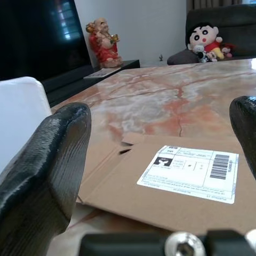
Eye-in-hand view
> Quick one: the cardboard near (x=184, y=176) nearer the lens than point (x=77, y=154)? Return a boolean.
false
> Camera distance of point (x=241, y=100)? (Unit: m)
0.088 metres
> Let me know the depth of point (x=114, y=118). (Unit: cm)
46.6 centimetres
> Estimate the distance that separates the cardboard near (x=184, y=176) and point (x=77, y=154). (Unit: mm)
184 millimetres
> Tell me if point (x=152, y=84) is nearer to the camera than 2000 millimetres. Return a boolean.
true
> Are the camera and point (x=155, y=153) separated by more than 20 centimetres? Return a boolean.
true
